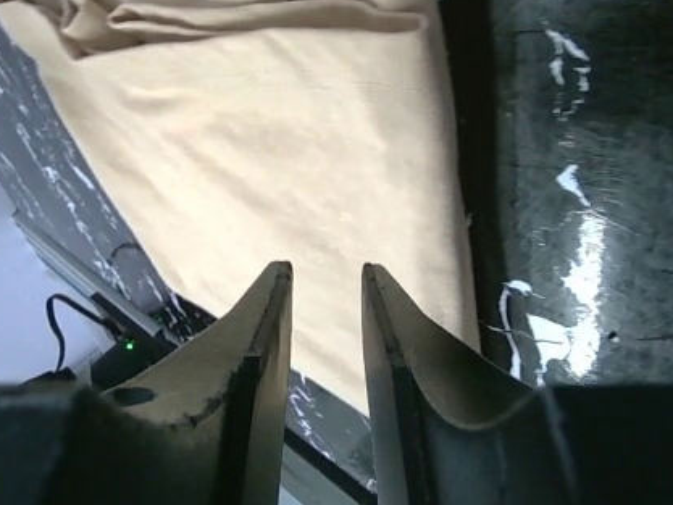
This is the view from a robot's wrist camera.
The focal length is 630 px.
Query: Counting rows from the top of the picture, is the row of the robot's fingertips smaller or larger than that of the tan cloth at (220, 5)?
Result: larger
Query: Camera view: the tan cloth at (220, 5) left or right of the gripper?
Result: left
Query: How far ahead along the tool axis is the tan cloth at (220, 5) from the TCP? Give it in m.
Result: 0.072
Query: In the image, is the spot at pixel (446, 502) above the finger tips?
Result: no
